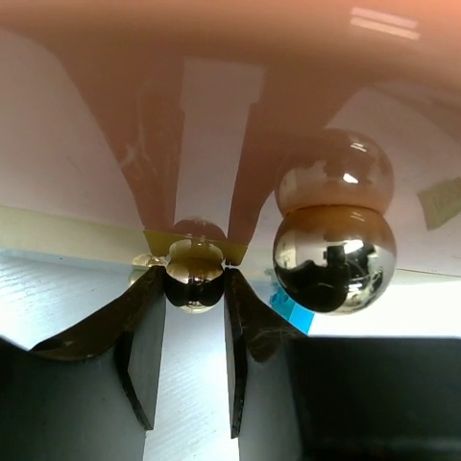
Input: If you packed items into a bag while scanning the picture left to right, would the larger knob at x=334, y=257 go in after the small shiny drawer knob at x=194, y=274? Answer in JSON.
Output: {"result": "yes"}
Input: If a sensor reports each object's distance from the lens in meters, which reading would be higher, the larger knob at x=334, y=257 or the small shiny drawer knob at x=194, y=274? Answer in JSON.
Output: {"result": "the small shiny drawer knob"}
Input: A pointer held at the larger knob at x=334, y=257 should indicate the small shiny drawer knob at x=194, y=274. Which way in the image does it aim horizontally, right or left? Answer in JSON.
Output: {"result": "left"}
